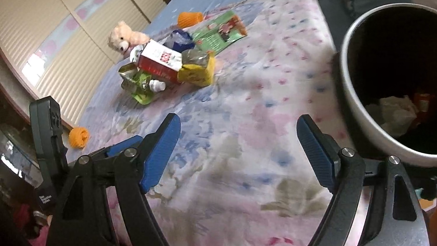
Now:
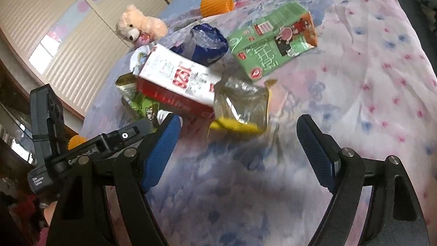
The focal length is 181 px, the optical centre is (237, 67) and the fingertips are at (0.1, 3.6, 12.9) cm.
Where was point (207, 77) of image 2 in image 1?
[180, 58]
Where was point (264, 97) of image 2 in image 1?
[208, 55]
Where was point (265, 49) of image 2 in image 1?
[213, 38]
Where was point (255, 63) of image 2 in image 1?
[208, 47]
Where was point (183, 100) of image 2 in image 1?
[166, 70]
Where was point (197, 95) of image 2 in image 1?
[174, 67]
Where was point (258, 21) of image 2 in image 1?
[210, 23]
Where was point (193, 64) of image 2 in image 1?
[172, 51]
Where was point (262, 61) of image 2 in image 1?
[212, 45]
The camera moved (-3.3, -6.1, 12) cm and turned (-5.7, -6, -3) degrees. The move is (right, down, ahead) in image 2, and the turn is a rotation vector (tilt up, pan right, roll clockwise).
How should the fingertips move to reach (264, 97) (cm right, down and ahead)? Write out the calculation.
In image 1: (208, 55)
Lens distortion: small
Without the rotation = (208, 55) rotated by (5.7, 6, 3) degrees = (228, 36)
Shift in y = 36 - 97 = -61 px
Pixels from centre = 36 - 67 = -31 px
Depth = (focal length · move down - pixels from centre · move ahead) / shift = (181 · (-6.1) - (-31) · 12) / (-61) = (-1104.1 - (-372)) / (-61) = -732.1 / (-61) = 12.0 cm
Right of the camera = (x - centre x) · depth / focal length = (264 - 237) · 12.0 / 181 = 1.8 cm
Down from the camera = (y - centre y) · depth / focal length = (97 - 67) · 12.0 / 181 = 2.0 cm
Offset = (right, down, depth) - fingertips = (1.8, 2.0, 12.0) - (0.1, 3.6, 12.9) = (1.7, -1.6, -0.9) cm
If I closed now, would that point be between the fingertips? no
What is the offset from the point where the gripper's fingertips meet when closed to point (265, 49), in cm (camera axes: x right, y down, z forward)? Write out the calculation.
In image 1: (213, 38)
Lens distortion: small
Without the rotation = (213, 38) rotated by (5.7, 6, 3) degrees = (234, 19)
Shift in x = 234 - 265 = -31 px
Pixels from centre = 234 - 237 = -3 px
Depth = (focal length · move right - pixels from centre · move ahead) / shift = (181 · (-3.3) - (-3) · 12) / (-31) = (-597.3 - (-36)) / (-31) = -561.3 / (-31) = 18.1 cm
Right of the camera = (x - centre x) · depth / focal length = (265 - 237) · 18.1 / 181 = 2.8 cm
Down from the camera = (y - centre y) · depth / focal length = (49 - 67) · 18.1 / 181 = -1.8 cm
Offset = (right, down, depth) - fingertips = (2.8, -1.8, 18.1) - (0.1, 3.6, 12.9) = (2.7, -5.4, 5.2) cm
If I closed now, would that point be between the fingertips? no
